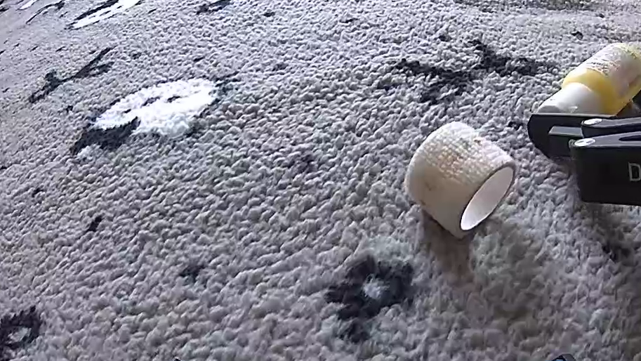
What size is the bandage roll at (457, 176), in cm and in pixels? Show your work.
True size: about 3.3 cm
Opposite edges: (426, 215), (488, 140)
Size in pixels = sqrt((488 - 426)^2 + (215 - 140)^2) = 97 px
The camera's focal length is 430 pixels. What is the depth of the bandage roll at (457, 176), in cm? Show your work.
Distance = focal length * true size / size in pixels = 430 * 3.3 / 97 = 14.6 cm
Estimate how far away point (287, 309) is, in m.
0.137
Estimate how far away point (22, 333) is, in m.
0.132
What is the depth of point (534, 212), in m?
0.158
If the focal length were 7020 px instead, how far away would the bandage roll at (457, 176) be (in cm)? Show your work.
Distance = focal length * true size / size in pixels = 7020 * 3.3 / 97 = 238.8 cm
